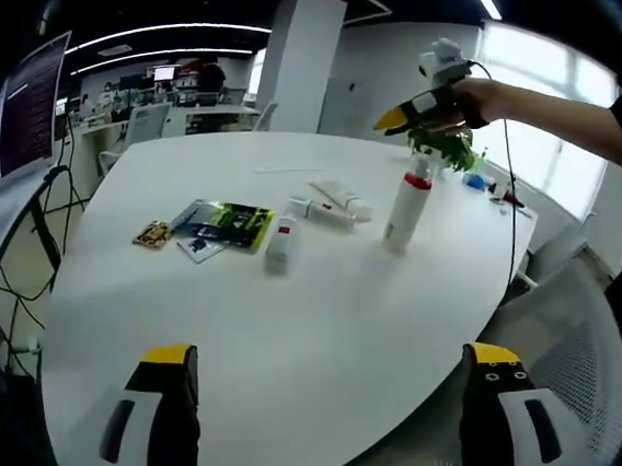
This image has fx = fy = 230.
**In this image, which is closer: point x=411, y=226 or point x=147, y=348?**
point x=147, y=348

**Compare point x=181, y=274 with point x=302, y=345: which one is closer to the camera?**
point x=302, y=345

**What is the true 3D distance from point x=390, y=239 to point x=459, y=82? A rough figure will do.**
28 centimetres

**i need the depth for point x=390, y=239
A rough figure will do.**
37 centimetres

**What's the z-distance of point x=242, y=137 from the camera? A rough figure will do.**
93 centimetres

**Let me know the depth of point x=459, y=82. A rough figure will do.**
23 centimetres

